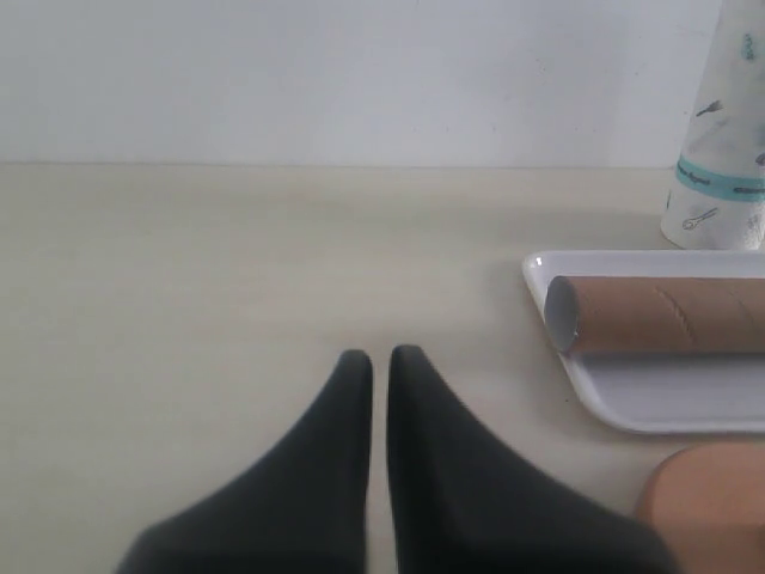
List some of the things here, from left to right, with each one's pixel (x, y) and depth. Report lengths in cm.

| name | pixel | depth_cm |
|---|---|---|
| brown cylinder | [581, 313] | 37.6 |
| white tray | [663, 394] | 38.1 |
| brown round object | [707, 502] | 29.5 |
| white paper towel roll | [716, 199] | 49.7 |

